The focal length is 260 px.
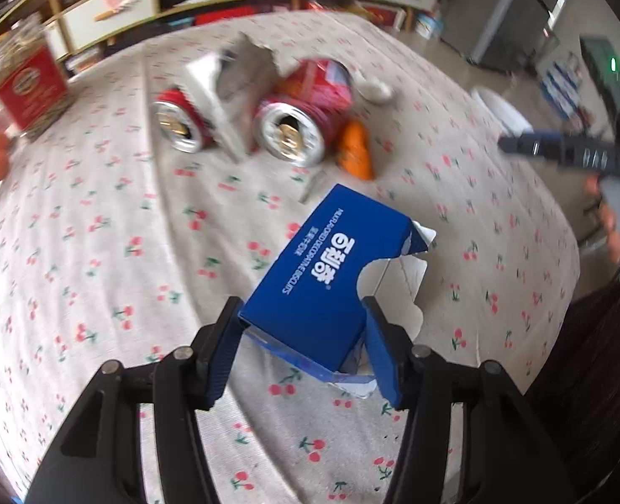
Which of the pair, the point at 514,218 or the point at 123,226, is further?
the point at 514,218

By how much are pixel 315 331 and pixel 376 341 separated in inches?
0.97

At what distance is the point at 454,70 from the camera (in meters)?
0.972

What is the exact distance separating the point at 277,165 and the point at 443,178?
0.453 ft

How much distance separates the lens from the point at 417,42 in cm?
104.3

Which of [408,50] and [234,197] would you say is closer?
[234,197]

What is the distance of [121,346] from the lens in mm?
112

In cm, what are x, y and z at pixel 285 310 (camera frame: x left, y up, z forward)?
(1.0, -2.3, 10.2)

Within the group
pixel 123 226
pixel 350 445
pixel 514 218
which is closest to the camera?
pixel 350 445

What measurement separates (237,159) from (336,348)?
0.141 meters

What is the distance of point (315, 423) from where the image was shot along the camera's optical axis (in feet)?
0.382

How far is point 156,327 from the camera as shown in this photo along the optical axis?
12.1cm

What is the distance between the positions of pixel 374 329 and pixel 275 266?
0.159 ft

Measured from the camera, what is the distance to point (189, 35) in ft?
0.776

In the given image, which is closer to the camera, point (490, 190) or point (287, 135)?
point (287, 135)

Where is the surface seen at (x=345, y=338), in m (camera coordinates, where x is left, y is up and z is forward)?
(-0.014, -0.035, 0.099)

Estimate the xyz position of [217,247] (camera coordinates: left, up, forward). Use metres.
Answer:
(0.054, 0.002, 0.145)

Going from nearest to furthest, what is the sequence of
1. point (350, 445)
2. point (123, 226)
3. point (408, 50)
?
point (350, 445)
point (123, 226)
point (408, 50)

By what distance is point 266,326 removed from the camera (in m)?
0.098

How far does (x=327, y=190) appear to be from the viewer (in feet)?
0.564

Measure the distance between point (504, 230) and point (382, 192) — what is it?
125 mm

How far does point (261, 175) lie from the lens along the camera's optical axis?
0.170m
